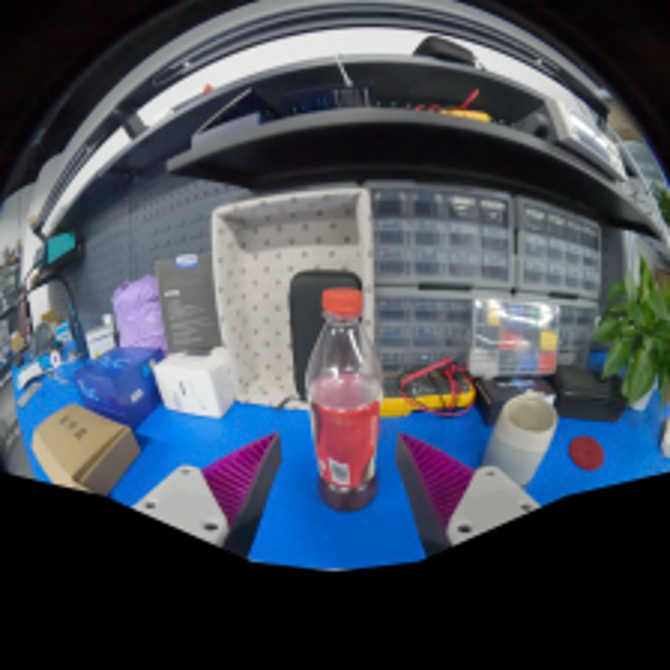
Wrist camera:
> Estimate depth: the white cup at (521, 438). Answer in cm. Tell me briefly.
It's about 20.8cm away.
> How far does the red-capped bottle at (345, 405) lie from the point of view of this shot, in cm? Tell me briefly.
About 20.5cm.
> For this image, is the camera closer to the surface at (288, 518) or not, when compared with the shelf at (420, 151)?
yes
